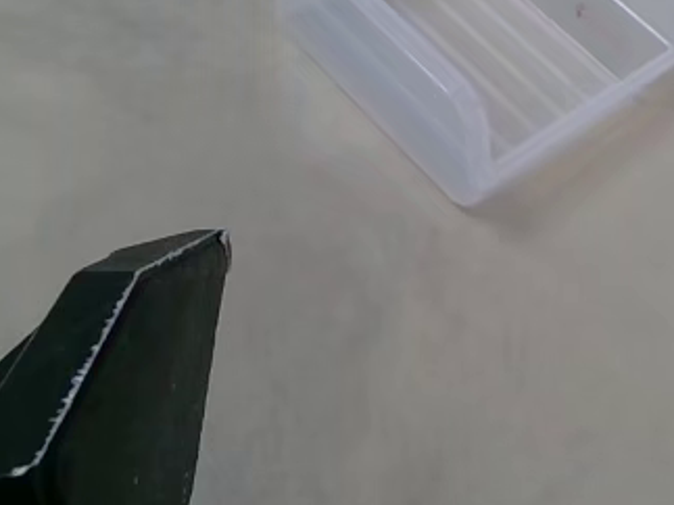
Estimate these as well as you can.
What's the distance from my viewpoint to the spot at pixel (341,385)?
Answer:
20.7 cm
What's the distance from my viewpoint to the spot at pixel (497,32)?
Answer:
27.8 cm
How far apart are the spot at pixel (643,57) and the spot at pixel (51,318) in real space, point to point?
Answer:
25.5 cm
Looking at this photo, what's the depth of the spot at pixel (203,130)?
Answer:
24.2 cm
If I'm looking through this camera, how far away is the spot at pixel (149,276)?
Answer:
8.2 cm
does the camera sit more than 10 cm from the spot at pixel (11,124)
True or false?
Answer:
true
